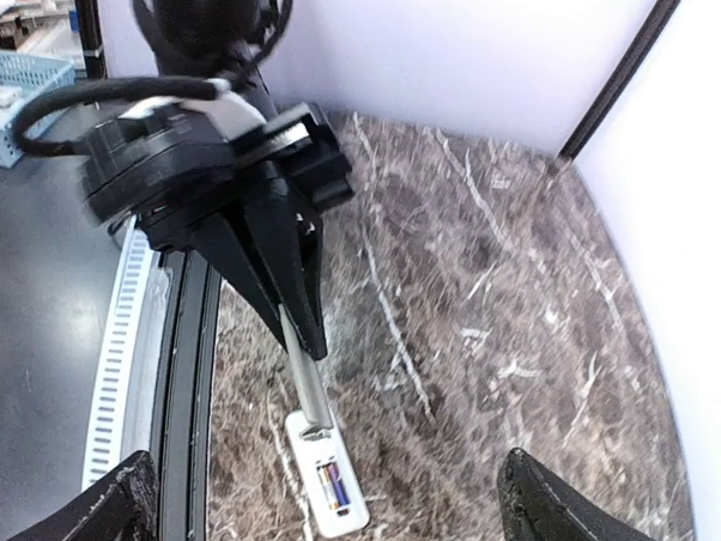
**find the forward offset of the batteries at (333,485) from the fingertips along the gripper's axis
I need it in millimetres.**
171

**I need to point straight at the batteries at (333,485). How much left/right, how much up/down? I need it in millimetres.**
right 6, down 252

